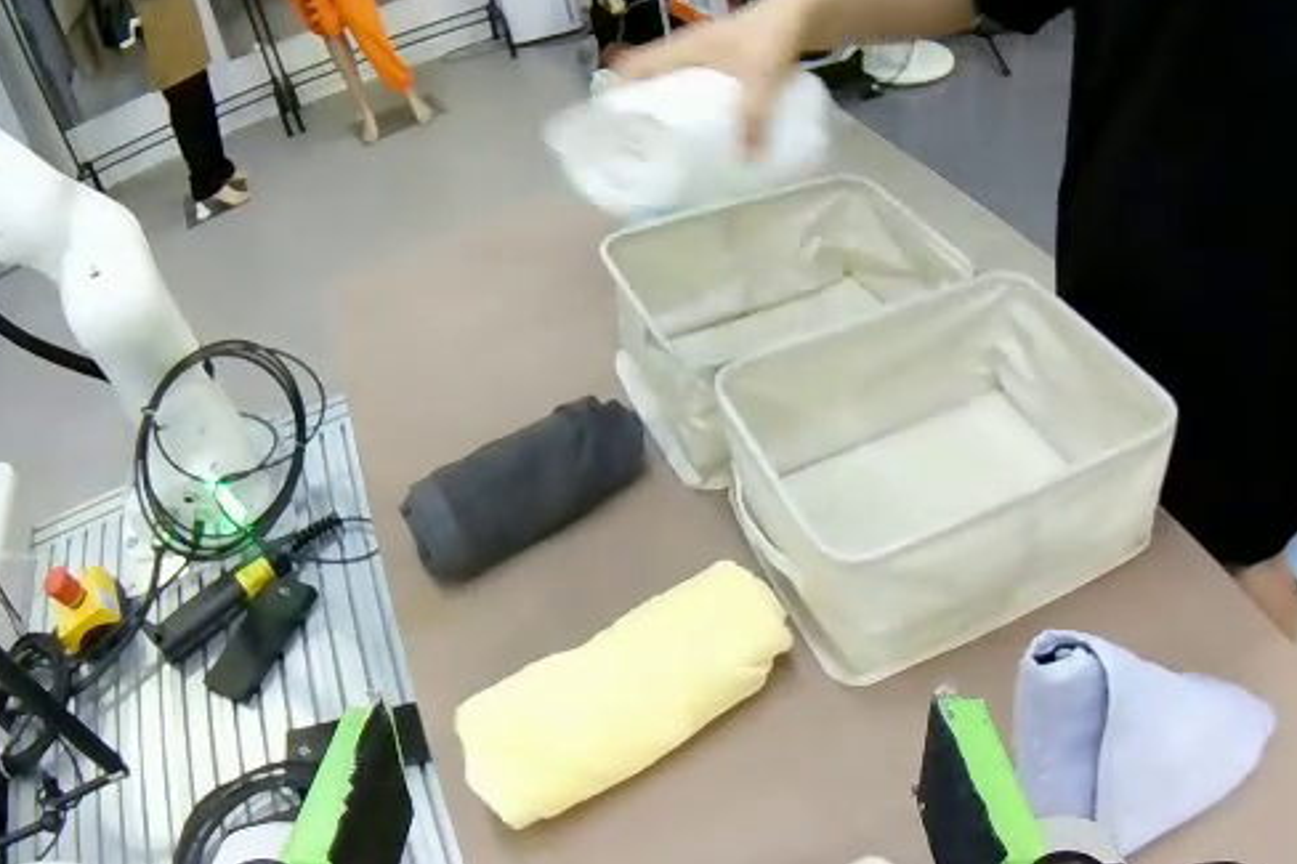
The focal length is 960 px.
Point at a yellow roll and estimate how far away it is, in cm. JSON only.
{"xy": [586, 716], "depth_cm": 59.9}
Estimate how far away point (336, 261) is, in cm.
294.9
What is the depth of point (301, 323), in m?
2.731
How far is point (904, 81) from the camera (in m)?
3.322
